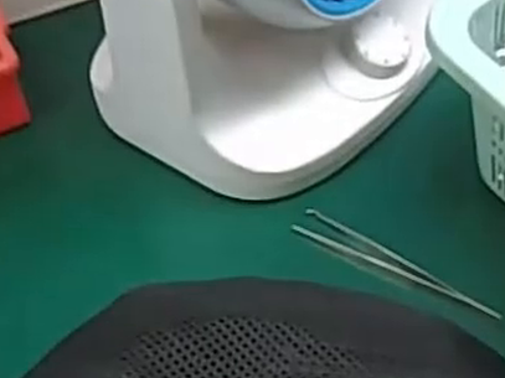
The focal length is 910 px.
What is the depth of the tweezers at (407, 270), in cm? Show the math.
Edges: (303, 216), (498, 321)
Real size parallel to the image plane ≈ 12.6 cm
Size in the image = √((498 - 303)² + (321 - 216)²) = 221 px
Distance from the camera = focal length × real size / size in the image = 910 × 12.6 / 221 = 51.9 cm
